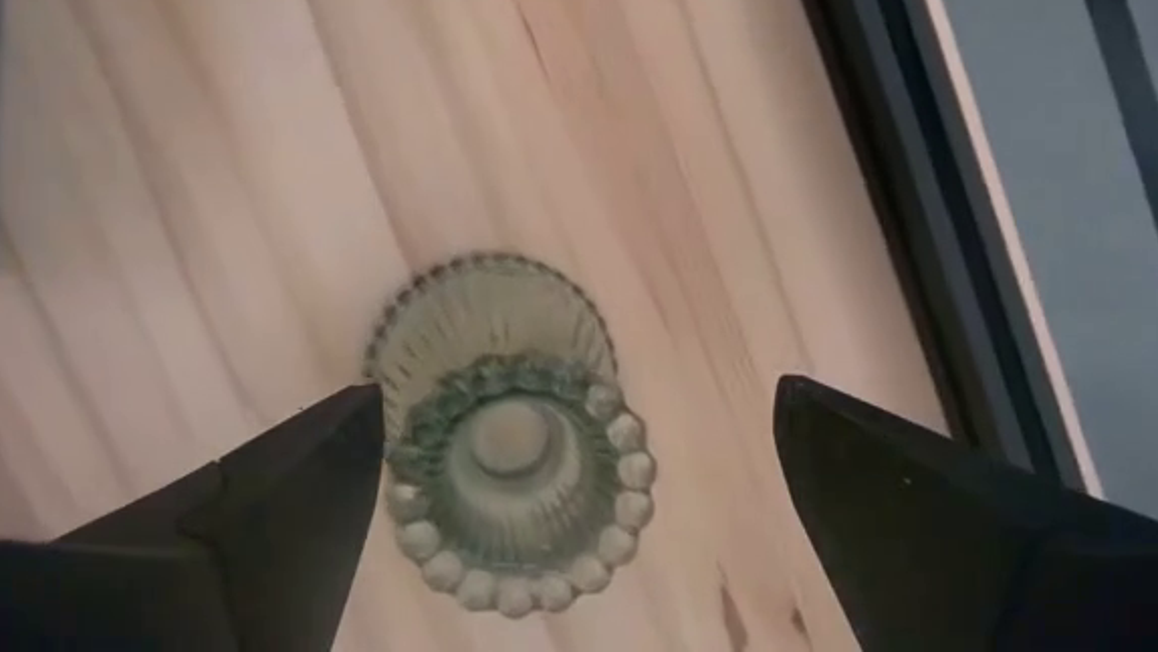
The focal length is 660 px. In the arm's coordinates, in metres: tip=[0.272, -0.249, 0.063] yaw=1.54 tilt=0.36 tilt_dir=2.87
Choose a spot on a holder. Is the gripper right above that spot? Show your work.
Holder: pixel (503, 437)
Spot straight below the gripper: (585, 404)
Error right in the image ≈ -0.014 m
Error up in the image ≈ -0.004 m
Image right, in the arm's axes = (cos(yaw), sin(yaw)) = (cos(1.54), sin(1.54)) = (0.031, 1.000)
Image up, in the arm's axes = (-sin(yaw), cos(yaw)) = (-1.000, 0.031)
Move = error right × image right + error up × image up = -0.014 × (0.031, 1.000) + (-0.004) × (-1.000, 0.031) = (0.004, -0.014) m
New position = tip + move = (0.272, -0.249) + (0.004, -0.014) = (0.276, -0.263) m
Length of the move = √(0.004² + (-0.014)²) = 0.015 m
Lined up (within 0.02 m)? 0.015 < 0.02, so yes
